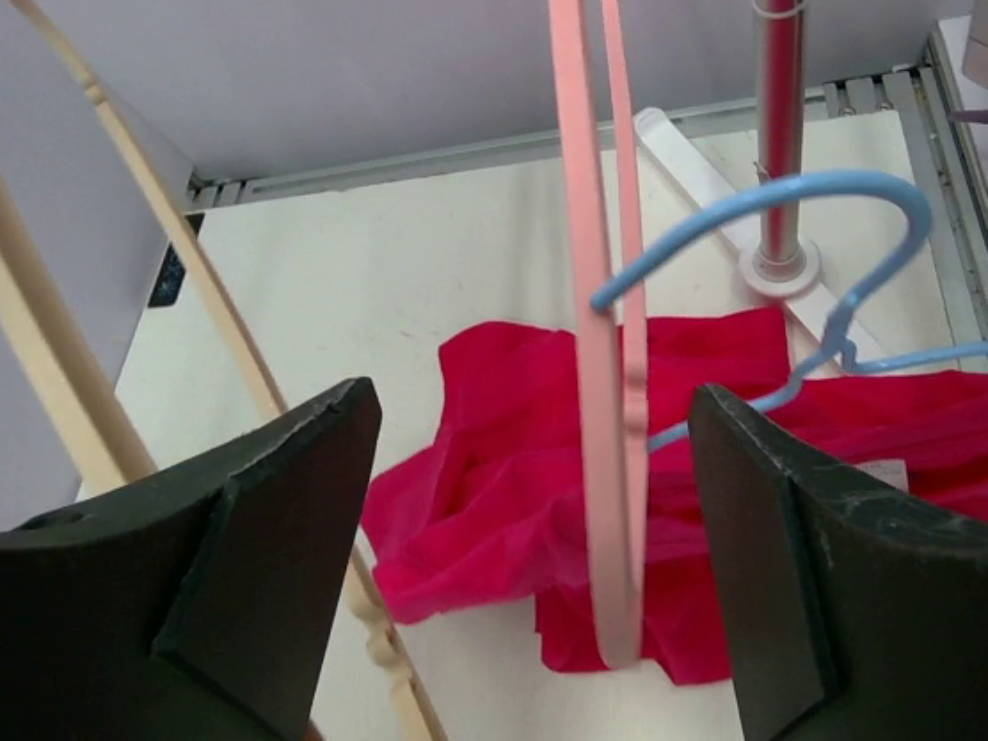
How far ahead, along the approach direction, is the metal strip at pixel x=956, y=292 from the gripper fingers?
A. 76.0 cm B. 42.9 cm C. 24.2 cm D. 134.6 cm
C
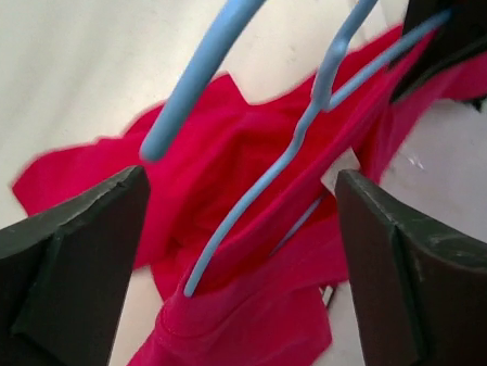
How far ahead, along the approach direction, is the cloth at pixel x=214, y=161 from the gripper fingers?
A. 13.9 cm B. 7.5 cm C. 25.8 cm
A
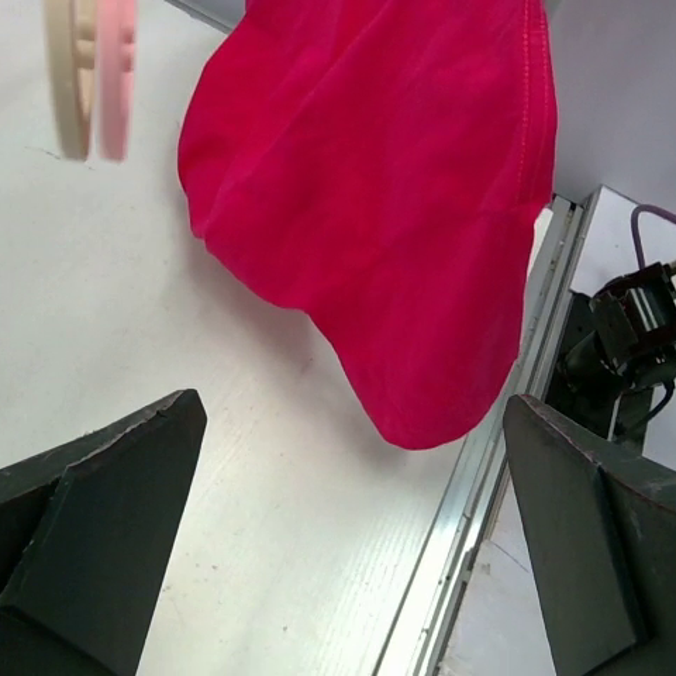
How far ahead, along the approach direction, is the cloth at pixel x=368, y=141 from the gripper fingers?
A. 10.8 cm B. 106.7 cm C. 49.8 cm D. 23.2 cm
D
